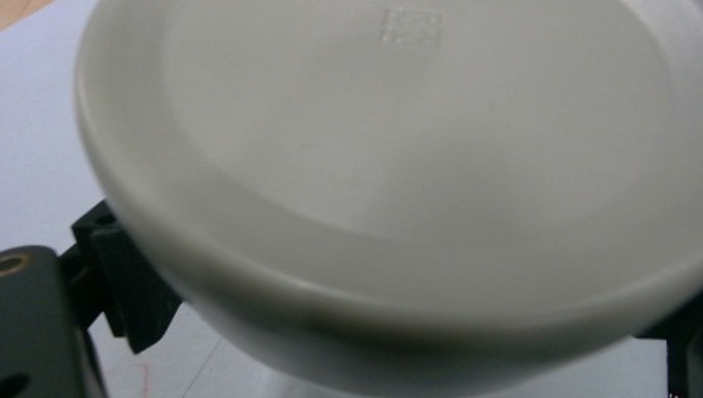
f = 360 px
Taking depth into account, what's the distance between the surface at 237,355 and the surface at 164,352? A string stretched from the surface at 237,355 to the surface at 164,352 would measure 1.4 inches.
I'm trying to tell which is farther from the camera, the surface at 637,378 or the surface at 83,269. Seen from the camera, of the surface at 637,378 and the surface at 83,269 the further one is the surface at 637,378.
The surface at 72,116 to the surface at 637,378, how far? The distance of the surface at 72,116 from the surface at 637,378 is about 14.3 inches.
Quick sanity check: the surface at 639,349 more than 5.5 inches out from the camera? yep
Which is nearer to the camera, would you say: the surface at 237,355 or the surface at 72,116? Of the surface at 72,116 and the surface at 237,355, the one nearer the lens is the surface at 237,355.
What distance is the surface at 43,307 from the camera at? The estimated depth of the surface at 43,307 from the camera is 2.4 inches.
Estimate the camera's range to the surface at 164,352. In camera coordinates, the surface at 164,352 has a depth of 6.6 inches.
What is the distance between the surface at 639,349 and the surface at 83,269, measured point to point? The surface at 639,349 and the surface at 83,269 sit about 9.2 inches from each other.
